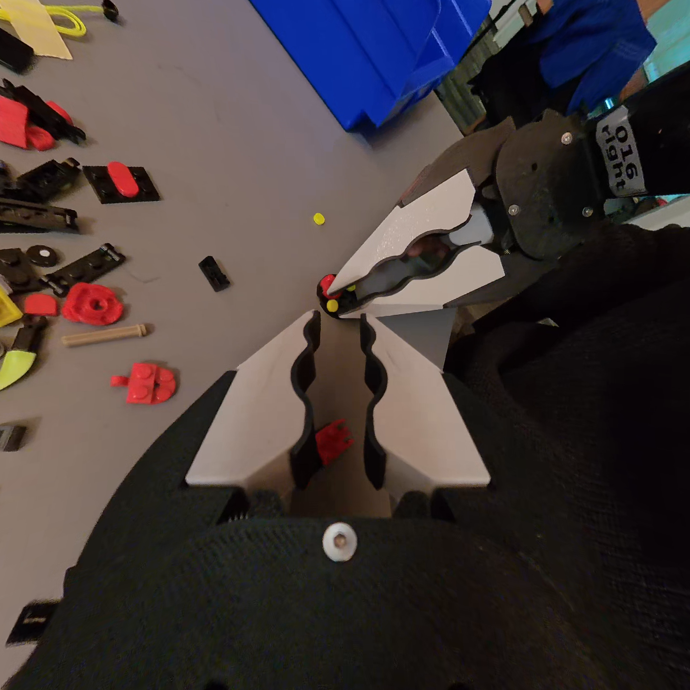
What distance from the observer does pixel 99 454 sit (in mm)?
107

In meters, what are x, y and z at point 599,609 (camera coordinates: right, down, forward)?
(0.040, 0.042, 0.046)

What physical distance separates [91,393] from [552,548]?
148 mm

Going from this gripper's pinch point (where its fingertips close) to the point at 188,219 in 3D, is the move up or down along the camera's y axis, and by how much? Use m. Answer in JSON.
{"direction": "up", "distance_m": 0.051}

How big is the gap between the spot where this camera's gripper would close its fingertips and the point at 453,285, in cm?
7.2

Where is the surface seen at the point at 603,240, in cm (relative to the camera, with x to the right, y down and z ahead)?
(24.3, -9.8, 27.2)

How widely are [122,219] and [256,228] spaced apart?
0.217 feet

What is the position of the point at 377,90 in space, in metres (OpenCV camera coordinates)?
(0.025, -0.196, 0.223)

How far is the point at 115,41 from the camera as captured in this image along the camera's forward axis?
152 mm

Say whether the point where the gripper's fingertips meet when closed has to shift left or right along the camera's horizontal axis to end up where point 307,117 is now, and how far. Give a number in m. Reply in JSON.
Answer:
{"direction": "left", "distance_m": 0.030}

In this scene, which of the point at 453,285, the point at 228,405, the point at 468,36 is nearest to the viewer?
the point at 228,405

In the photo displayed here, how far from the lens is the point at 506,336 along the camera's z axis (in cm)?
27.8

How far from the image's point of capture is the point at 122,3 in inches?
6.31

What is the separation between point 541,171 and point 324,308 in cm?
14.2

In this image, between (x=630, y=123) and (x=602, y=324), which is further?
(x=602, y=324)

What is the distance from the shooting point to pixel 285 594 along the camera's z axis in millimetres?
44

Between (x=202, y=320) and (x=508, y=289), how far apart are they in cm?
17.4

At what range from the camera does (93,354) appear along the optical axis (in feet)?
0.374

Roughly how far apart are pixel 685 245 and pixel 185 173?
390 millimetres

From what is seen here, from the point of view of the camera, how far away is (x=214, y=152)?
171mm

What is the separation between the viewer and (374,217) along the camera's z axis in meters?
0.252

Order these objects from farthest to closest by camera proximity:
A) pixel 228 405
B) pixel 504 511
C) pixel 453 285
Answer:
pixel 453 285 > pixel 228 405 > pixel 504 511

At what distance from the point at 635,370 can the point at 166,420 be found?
0.281 metres

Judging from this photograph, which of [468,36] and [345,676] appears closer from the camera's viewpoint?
[345,676]

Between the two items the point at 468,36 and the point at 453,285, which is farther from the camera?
the point at 468,36

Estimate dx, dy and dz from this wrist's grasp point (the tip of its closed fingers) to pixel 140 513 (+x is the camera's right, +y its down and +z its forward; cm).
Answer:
(-4.1, 4.8, -9.5)

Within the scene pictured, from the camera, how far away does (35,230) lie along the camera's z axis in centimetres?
11.3
